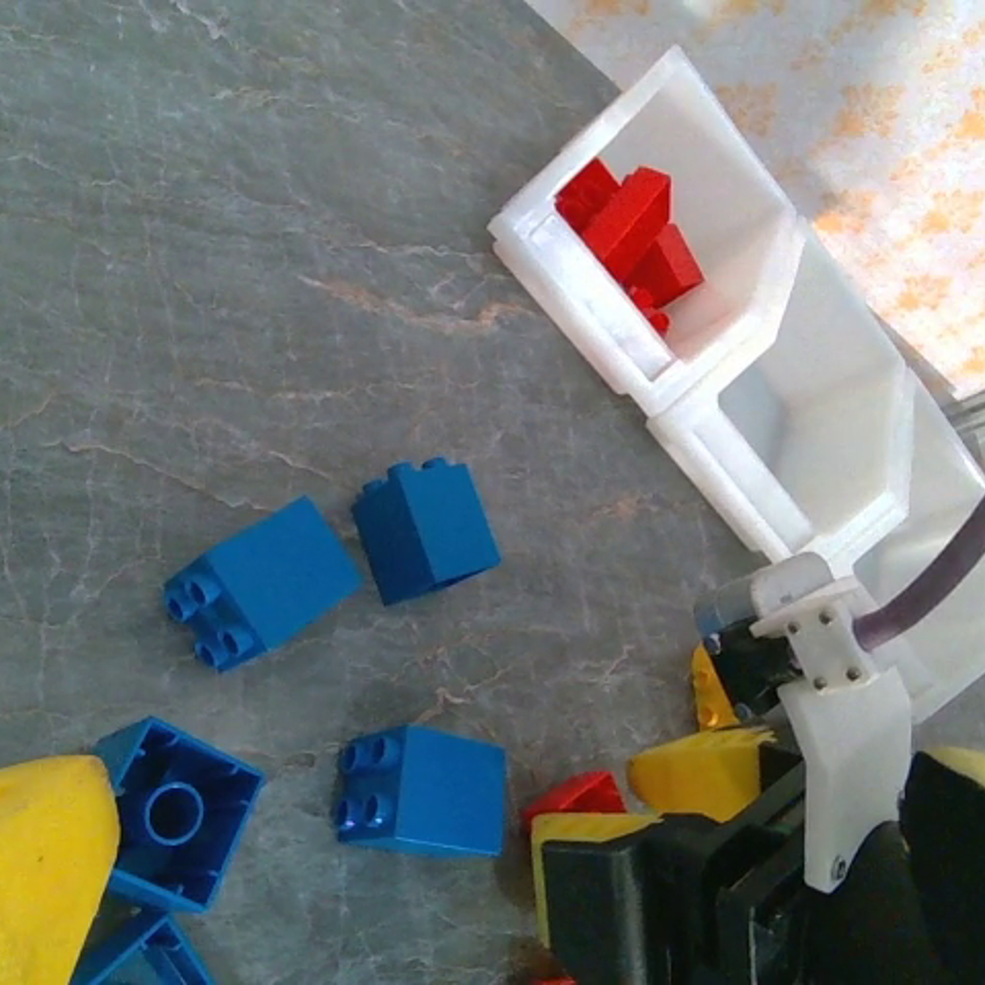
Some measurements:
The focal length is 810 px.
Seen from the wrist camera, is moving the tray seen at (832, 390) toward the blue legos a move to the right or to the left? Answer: left
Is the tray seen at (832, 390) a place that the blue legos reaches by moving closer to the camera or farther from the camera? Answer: farther
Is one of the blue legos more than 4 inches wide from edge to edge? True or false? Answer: false
